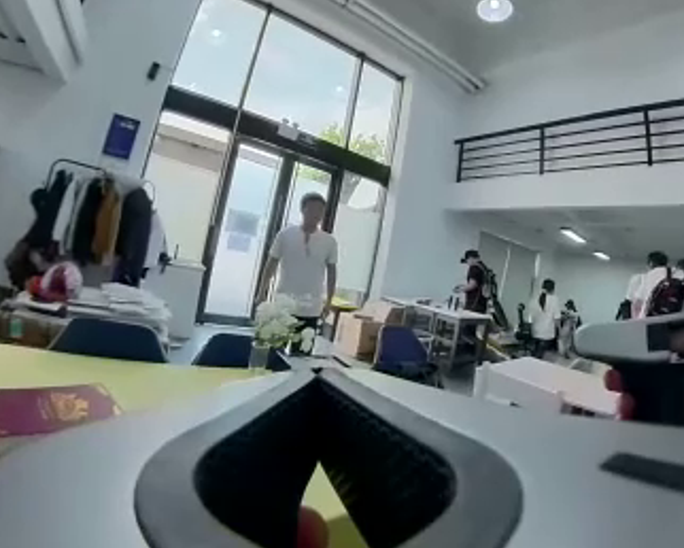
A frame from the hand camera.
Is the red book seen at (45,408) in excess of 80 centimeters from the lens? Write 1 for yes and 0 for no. 0
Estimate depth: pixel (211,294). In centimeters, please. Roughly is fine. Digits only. 377
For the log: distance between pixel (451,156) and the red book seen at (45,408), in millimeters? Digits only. 5892
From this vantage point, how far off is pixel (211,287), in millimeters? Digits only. 3752
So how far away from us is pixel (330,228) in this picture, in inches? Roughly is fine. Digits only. 178
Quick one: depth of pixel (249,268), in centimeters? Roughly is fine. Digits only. 399
